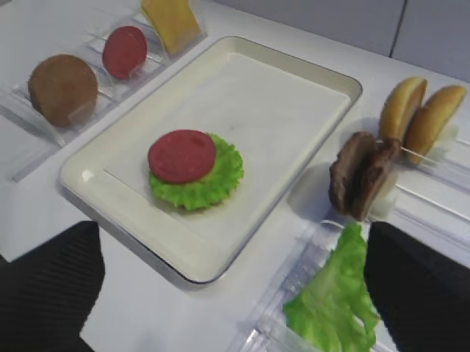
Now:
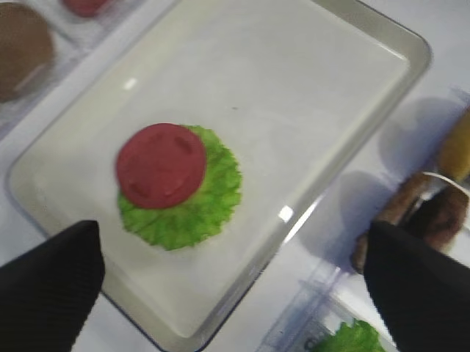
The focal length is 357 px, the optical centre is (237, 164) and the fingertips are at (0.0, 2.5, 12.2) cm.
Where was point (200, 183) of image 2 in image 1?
[213, 166]
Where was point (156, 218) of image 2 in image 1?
[179, 190]
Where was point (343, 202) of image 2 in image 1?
[321, 182]
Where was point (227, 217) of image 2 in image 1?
[235, 186]
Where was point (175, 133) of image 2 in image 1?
[192, 135]
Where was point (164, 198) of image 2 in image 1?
[186, 174]
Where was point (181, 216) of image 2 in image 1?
[198, 189]
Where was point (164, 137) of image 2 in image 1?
[184, 137]
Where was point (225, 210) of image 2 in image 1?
[232, 182]
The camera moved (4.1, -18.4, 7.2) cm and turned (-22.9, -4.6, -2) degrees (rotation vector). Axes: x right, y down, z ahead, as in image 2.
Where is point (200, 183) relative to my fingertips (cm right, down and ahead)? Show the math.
In image 1: (213, 166)
Lens distortion: small
Corrected for the turn = (213, 166) rotated by (22.9, 4.6, 2) degrees = (244, 15)
Shift in y = 15 - 183 = -168 px
Pixels from centre = 15 - 164 = -149 px
Depth = (focal length * move down - pixels from centre * move ahead) / shift = (357 * (-18.4) - (-149) * 7.2) / (-168) = (-6568.8 - (-1072.8)) / (-168) = -5496 / (-168) = 32.7 cm
Right of the camera = (x - centre x) * depth / focal length = (200 - 237) * 32.7 / 357 = -3.4 cm
Down from the camera = (y - centre y) * depth / focal length = (183 - 164) * 32.7 / 357 = 1.7 cm
Offset = (right, down, depth) - fingertips = (-3.4, 1.7, 32.7) - (0.0, 2.5, 12.2) = (-3.4, -0.8, 20.5) cm
Between the fingers? no
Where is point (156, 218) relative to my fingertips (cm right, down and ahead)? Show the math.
In image 1: (179, 190)
Lens distortion: small
Corrected for the turn = (179, 190) rotated by (22.9, 4.6, 2) degrees = (208, 42)
Shift in y = 42 - 218 = -176 px
Pixels from centre = 42 - 164 = -122 px
Depth = (focal length * move down - pixels from centre * move ahead) / shift = (357 * (-18.4) - (-122) * 7.2) / (-176) = (-6568.8 - (-878.4)) / (-176) = -5690.4 / (-176) = 32.3 cm
Right of the camera = (x - centre x) * depth / focal length = (156 - 237) * 32.3 / 357 = -7.3 cm
Down from the camera = (y - centre y) * depth / focal length = (218 - 164) * 32.3 / 357 = 4.9 cm
Offset = (right, down, depth) - fingertips = (-7.3, 4.9, 32.3) - (0.0, 2.5, 12.2) = (-7.3, 2.4, 20.1) cm
Between the fingers? no
